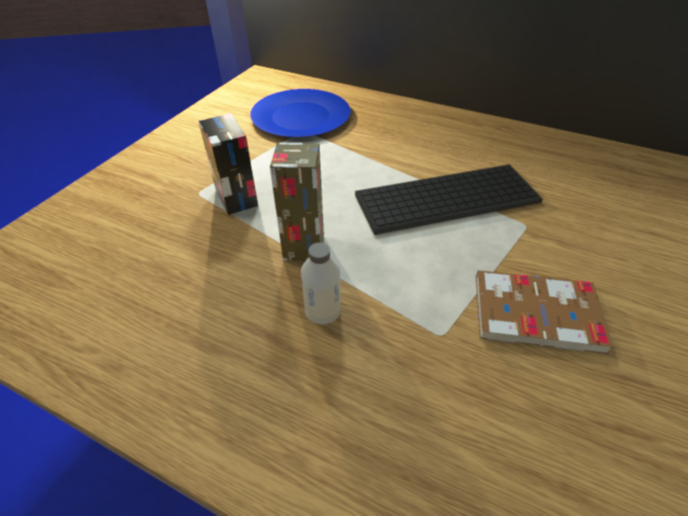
The z-distance from the camera to the plate seen at (300, 112) is 1192 mm.
Of the book seen at (541, 311) and the surface at (74, 156), the shallower in depth is the book seen at (541, 311).
The depth gap between the surface at (90, 326) and the farther box seen at (230, 162) is 116 mm.
Depth-wise, of the surface at (97, 252) and the surface at (581, 341), the nearer is the surface at (581, 341).
The box seen at (230, 162) and the plate seen at (300, 112) sit about 432 mm from each other.
For the surface at (446, 205) versus the bottle seen at (321, 285), closer to the camera is the bottle seen at (321, 285).
Of the surface at (343, 101) and the surface at (555, 288), nearest the camera position is the surface at (555, 288).
